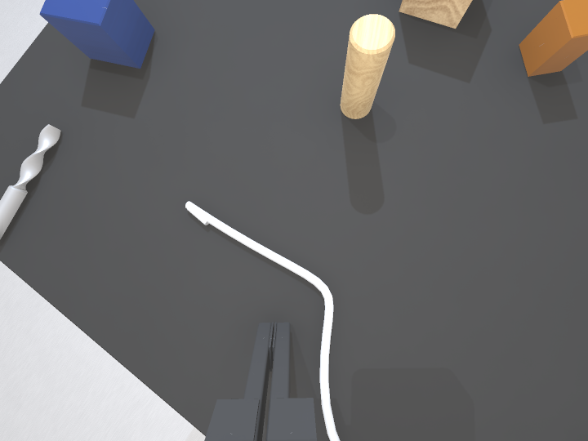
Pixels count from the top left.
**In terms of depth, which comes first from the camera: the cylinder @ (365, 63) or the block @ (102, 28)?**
The cylinder.

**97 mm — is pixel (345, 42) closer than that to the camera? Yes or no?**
No.

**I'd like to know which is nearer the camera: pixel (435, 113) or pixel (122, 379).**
Pixel (435, 113).

